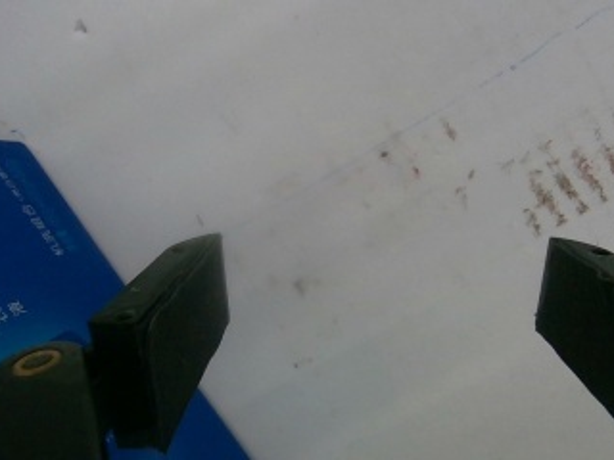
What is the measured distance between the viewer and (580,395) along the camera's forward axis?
20.5cm

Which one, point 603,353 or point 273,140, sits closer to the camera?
point 603,353

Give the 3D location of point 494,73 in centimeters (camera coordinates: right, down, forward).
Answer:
(8.5, -7.1, 18.2)

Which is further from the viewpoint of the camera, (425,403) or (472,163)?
(425,403)

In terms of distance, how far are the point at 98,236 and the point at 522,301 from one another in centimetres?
21.3

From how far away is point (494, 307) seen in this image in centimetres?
20.1

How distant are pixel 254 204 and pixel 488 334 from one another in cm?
13.4

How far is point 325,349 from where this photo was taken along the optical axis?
0.703ft

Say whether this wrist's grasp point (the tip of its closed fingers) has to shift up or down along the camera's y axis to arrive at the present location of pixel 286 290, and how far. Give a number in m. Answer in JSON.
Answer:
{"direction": "down", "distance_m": 0.023}

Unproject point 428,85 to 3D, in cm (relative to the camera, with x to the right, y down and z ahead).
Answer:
(5.6, -6.6, 18.6)

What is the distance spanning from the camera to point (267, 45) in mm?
191

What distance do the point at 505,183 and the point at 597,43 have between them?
73mm

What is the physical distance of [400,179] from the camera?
0.20 metres

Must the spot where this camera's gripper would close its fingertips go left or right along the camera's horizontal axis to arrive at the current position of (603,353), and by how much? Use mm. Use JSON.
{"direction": "right", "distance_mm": 36}

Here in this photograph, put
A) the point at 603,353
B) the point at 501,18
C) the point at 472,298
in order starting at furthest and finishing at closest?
the point at 472,298 → the point at 501,18 → the point at 603,353

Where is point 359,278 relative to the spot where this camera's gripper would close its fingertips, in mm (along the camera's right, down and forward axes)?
(8, 17, 93)

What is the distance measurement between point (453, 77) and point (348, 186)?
0.227 ft

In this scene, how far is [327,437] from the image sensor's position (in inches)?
8.81

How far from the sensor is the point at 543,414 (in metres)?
0.21

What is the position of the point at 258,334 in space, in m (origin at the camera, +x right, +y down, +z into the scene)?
(-0.025, 0.054, 0.216)

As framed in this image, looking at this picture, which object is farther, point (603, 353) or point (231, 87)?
point (231, 87)

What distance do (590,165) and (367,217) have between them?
0.352 feet

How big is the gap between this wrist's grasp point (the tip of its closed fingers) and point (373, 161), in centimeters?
9.2

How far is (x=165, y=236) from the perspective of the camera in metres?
0.21

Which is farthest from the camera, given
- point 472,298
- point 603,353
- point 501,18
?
point 472,298

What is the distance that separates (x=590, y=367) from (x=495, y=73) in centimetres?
14.7

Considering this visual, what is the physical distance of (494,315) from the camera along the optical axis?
202 mm
